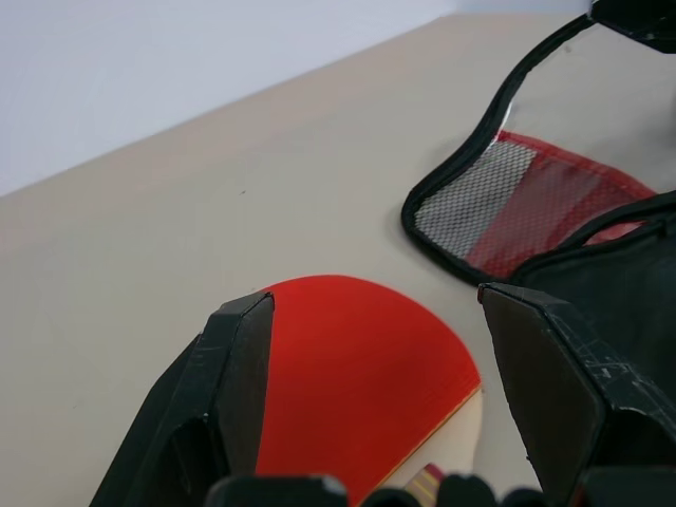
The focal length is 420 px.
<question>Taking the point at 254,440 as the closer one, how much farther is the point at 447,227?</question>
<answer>~8.4 inches</answer>
